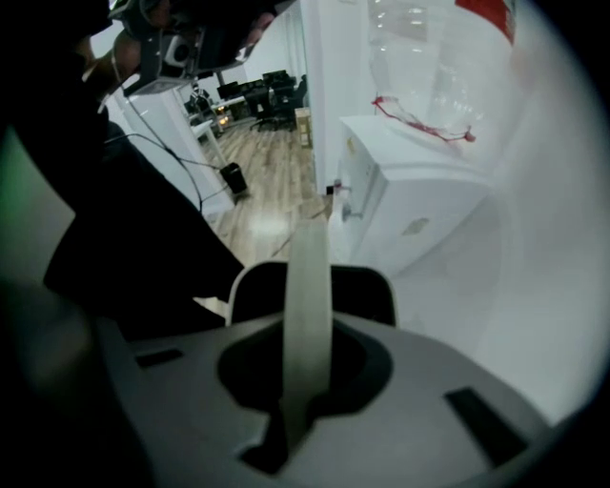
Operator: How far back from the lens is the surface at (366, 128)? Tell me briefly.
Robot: Roughly 221 mm.
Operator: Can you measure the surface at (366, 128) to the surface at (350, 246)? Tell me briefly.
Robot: 289 mm or so.
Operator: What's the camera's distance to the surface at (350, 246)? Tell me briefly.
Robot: 395 mm from the camera.
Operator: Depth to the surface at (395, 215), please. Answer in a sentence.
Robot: Its depth is about 219 mm.
